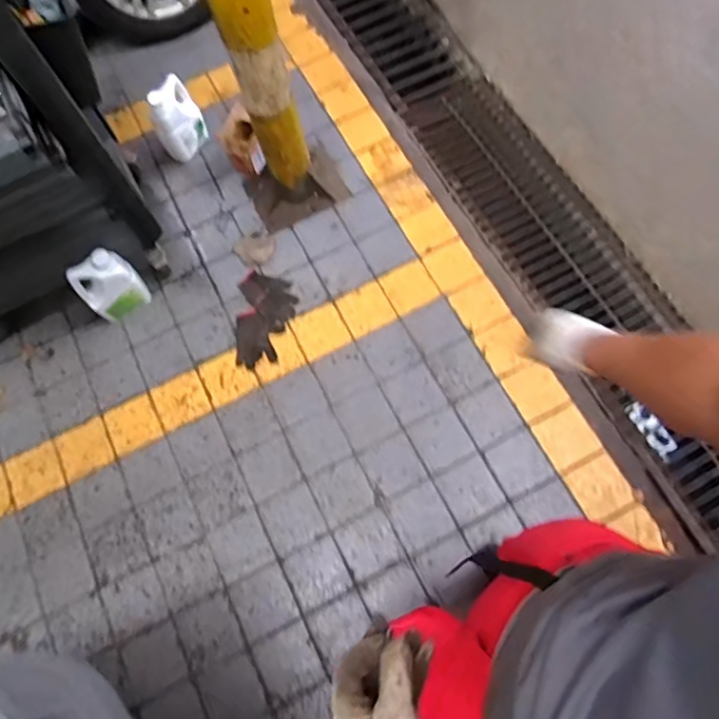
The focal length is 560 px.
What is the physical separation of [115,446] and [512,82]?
177.2 centimetres

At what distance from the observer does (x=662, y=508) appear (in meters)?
1.500

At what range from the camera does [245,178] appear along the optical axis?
1827 mm

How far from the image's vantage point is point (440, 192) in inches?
73.19

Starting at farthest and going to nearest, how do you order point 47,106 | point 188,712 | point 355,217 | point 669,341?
point 355,217, point 188,712, point 47,106, point 669,341

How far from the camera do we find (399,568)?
1.455 metres

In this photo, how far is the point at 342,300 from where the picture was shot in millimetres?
1711

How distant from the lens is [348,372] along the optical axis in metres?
1.633

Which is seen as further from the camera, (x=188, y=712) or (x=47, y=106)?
(x=188, y=712)

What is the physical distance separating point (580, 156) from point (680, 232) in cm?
39.9

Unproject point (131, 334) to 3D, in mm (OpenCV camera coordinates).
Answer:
(-697, -77, 1711)

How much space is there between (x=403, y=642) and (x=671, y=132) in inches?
72.39

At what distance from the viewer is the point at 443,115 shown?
6.423 ft

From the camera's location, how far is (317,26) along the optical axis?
6.899 feet

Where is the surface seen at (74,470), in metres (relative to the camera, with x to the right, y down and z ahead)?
(-0.807, 0.314, 1.585)

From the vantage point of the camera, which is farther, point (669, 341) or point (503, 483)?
point (503, 483)

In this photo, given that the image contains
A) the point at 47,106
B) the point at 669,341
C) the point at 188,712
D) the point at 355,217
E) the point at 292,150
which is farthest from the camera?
the point at 355,217

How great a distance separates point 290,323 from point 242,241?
1.054 feet

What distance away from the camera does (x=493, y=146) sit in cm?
191.3

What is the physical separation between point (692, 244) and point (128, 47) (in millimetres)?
2061

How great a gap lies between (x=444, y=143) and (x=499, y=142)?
188 millimetres

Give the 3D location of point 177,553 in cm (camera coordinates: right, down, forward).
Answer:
(-48.6, 51.8, 149.1)

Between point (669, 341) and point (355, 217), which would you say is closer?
point (669, 341)
